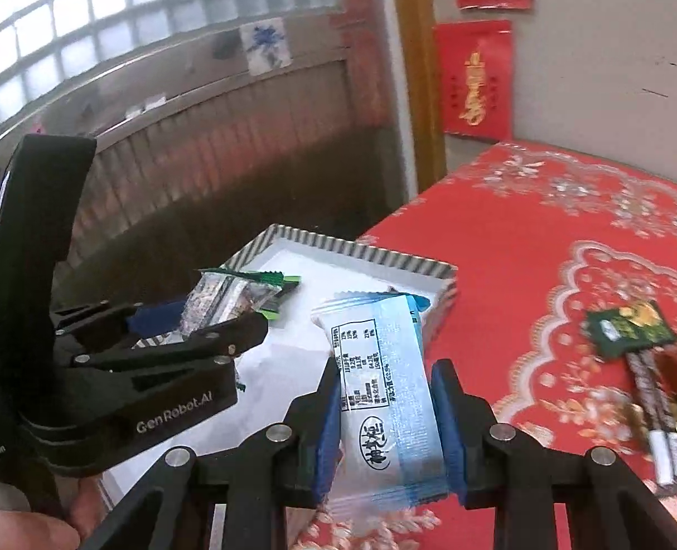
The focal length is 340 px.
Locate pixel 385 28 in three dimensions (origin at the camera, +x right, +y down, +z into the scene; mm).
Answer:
(76, -500, 561)

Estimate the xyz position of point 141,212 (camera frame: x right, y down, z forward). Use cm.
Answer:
(-27.6, -8.6, 41.5)

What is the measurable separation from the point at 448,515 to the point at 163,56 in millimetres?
556

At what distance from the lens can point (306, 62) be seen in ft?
1.621

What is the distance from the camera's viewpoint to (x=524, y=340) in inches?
9.74

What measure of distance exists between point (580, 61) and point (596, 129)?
0.136 meters

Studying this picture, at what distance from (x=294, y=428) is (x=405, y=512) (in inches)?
5.83

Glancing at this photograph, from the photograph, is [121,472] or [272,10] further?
[272,10]

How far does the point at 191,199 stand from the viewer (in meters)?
0.462

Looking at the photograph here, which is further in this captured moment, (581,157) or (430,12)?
(430,12)

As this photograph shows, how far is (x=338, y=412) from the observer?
97 mm

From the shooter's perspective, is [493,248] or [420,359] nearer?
[420,359]

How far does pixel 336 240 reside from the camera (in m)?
0.347

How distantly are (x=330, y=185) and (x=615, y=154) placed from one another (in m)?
0.562

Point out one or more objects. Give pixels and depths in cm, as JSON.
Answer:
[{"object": "red tablecloth", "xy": [629, 242], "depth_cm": 30.0}, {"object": "dark green packet", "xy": [629, 328], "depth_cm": 20.7}, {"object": "light-blue snack packet", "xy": [384, 387], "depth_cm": 10.4}]

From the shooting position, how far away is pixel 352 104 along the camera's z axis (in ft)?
1.963

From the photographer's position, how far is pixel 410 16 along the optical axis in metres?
0.547

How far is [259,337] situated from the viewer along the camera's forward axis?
0.183 meters
